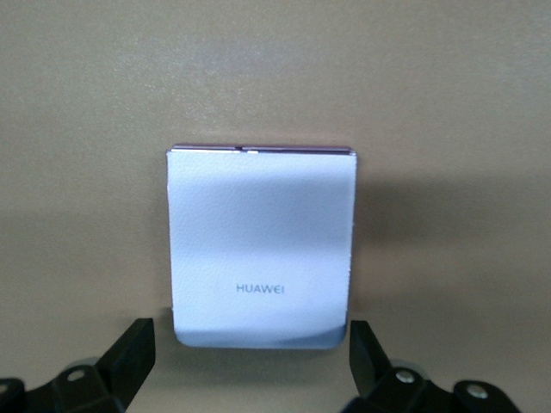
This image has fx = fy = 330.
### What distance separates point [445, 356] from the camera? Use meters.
About 0.159 meters

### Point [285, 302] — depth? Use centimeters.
About 14.2 centimeters

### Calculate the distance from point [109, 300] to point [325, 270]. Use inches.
About 4.2 inches

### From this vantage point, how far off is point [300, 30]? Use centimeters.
About 13.7 centimeters

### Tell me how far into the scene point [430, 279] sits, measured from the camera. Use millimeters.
About 153 millimeters

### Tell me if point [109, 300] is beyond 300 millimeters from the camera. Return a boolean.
False

